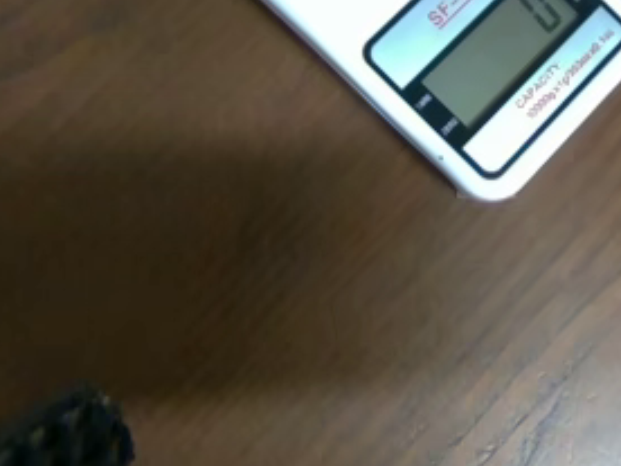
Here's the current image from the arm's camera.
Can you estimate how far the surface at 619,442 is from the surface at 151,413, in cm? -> 13.8
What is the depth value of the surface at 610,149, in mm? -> 221
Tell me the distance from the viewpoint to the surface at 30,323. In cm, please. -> 23.7
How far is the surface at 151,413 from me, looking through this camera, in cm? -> 22.9
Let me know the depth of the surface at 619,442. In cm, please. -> 21.0
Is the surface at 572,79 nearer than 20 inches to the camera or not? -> Yes
